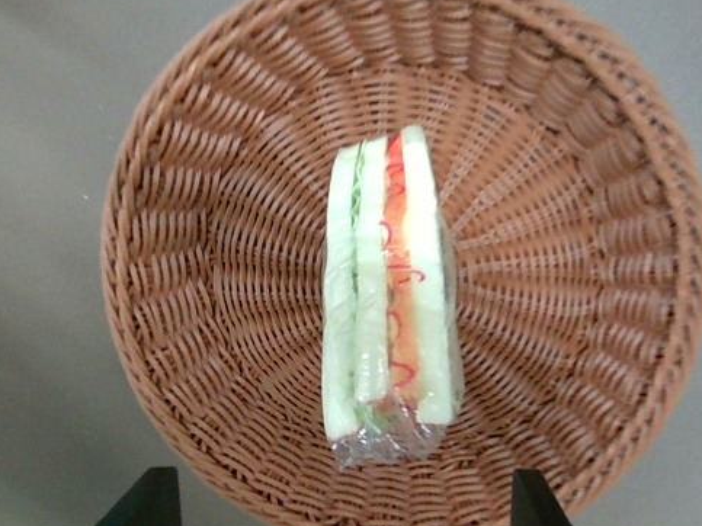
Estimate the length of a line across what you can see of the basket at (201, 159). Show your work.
Physical span ≈ 29.0 cm
Edges: (133, 385), (678, 130)
Apparent span = √((678 - 133)² + (385 - 130)²) = 602 px
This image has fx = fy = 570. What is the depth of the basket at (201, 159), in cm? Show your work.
Distance from the camera = focal length · physical span / apparent span = 570 · 29.0 / 602 = 27.5 cm
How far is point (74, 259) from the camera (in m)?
0.342
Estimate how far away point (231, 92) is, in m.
0.276
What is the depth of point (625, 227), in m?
0.279
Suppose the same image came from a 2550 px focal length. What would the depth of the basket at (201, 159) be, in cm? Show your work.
Distance from the camera = focal length · physical span / apparent span = 2550 · 29.0 / 602 = 122.8 cm
